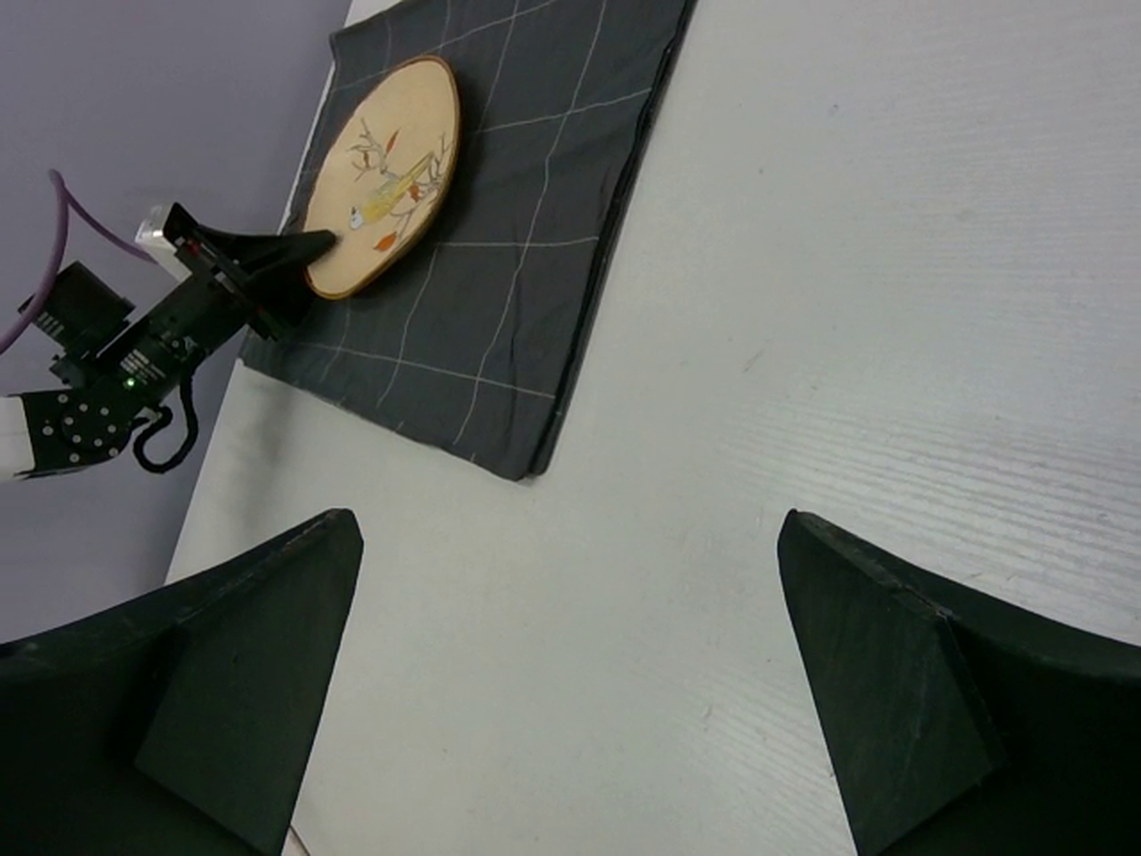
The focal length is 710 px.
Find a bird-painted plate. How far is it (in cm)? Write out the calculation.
Position in the image: (385, 170)
Edges: (325, 297), (442, 63)
Size in the image = sqrt((442 - 325)**2 + (297 - 63)**2) = 262 px
Physical size ~ 20.0 cm
Distance = focal length * physical size / size in the image = 710 * 20.0 / 262 = 54.2 cm
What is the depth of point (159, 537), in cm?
77.4
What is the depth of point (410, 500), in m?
0.457
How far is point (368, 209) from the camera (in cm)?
57.7
